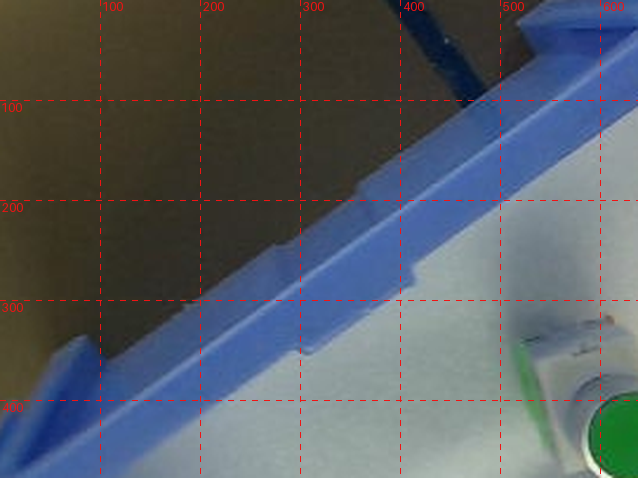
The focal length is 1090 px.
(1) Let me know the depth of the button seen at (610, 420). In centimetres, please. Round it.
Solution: 32 cm
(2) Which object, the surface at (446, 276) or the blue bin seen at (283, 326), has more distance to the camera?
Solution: the surface at (446, 276)
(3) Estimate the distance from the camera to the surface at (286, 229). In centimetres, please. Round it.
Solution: 37 cm
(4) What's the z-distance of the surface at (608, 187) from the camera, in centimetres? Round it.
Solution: 36 cm
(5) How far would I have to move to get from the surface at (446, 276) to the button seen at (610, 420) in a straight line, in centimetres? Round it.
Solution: 7 cm
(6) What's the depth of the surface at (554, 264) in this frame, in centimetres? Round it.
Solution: 36 cm
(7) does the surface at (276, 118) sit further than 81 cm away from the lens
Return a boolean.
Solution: false
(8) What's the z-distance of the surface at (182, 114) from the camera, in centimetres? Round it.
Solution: 36 cm
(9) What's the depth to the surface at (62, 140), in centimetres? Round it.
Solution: 36 cm
